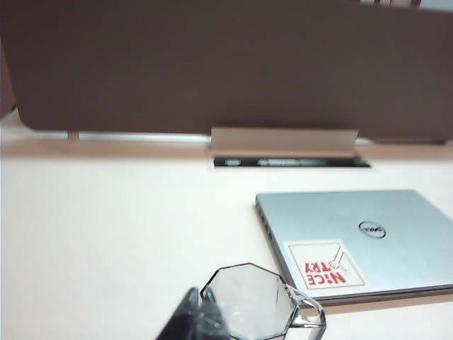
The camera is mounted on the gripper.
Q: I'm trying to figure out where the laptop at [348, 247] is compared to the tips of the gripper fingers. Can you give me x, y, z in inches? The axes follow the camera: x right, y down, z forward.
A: (6.9, 2.8, 14.4)
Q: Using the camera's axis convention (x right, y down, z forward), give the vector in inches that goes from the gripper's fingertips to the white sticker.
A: (5.3, 3.4, 13.0)
